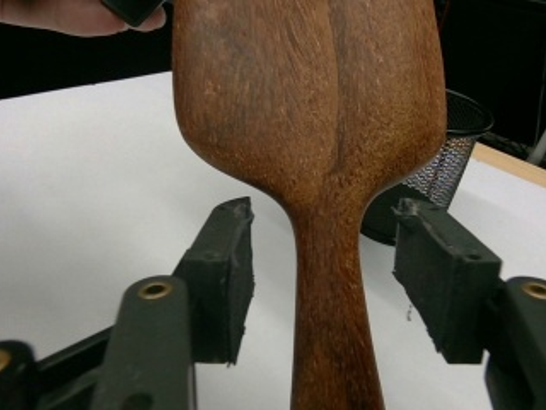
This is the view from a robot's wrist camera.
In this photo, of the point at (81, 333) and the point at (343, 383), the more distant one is the point at (81, 333).
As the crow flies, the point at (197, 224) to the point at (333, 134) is 21 cm.
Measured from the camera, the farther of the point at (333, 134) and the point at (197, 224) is the point at (197, 224).
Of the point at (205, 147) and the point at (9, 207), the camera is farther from the point at (9, 207).
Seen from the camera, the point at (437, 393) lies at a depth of 19 cm.
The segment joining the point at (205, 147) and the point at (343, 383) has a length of 7 cm.
